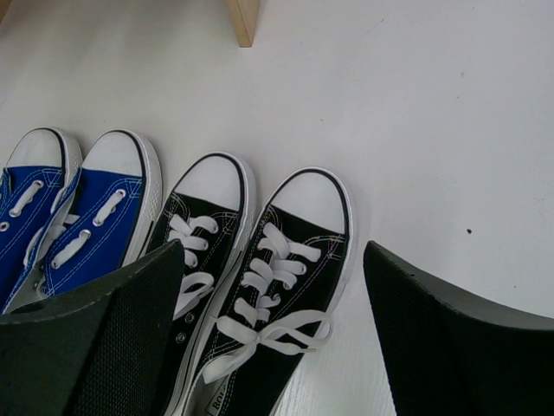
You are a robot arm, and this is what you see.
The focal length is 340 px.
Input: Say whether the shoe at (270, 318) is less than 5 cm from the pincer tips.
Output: No.
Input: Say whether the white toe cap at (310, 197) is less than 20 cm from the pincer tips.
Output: Yes.
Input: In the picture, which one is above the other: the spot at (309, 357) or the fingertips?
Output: The fingertips.
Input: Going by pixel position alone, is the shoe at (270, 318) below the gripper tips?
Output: Yes.
